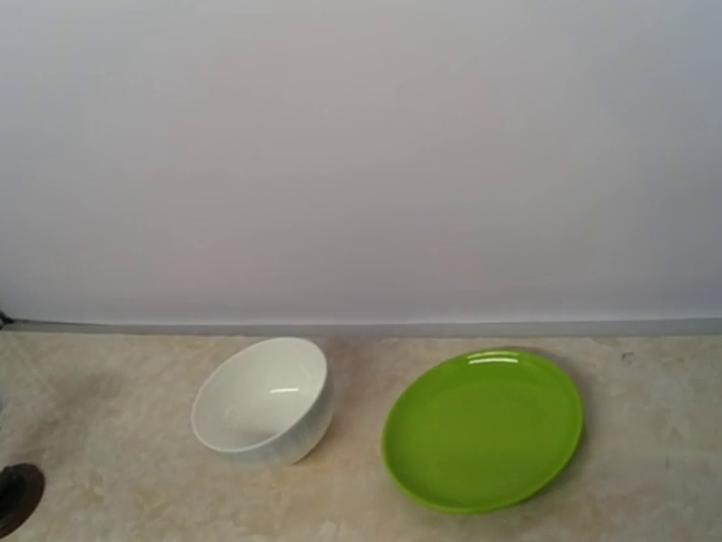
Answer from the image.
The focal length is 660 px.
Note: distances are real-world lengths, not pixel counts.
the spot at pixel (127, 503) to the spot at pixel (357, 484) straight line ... 0.22 meters
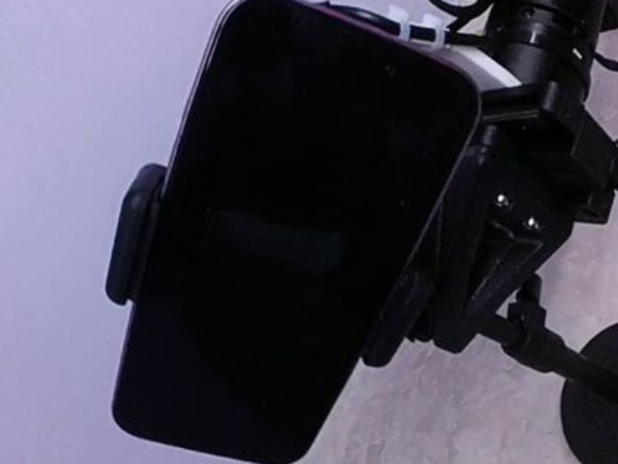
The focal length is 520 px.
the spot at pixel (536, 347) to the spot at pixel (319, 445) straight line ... 0.43 meters
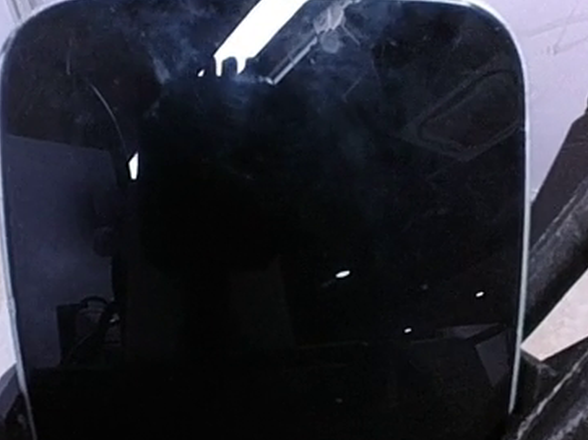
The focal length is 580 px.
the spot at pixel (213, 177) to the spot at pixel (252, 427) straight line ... 0.03 meters
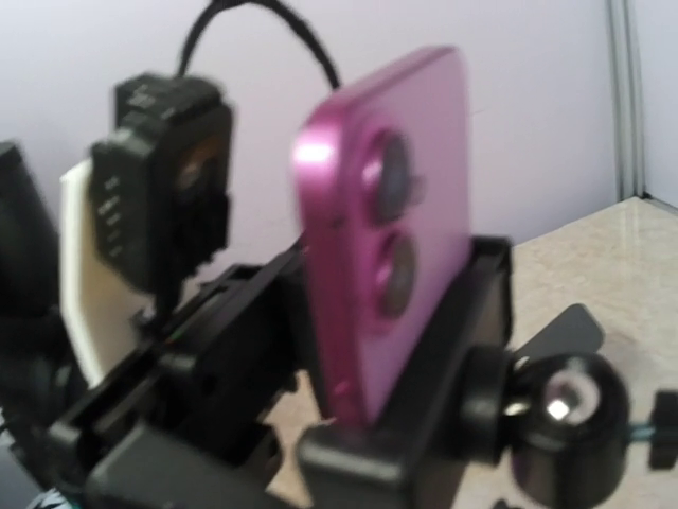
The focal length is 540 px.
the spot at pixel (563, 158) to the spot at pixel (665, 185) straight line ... 0.16 meters
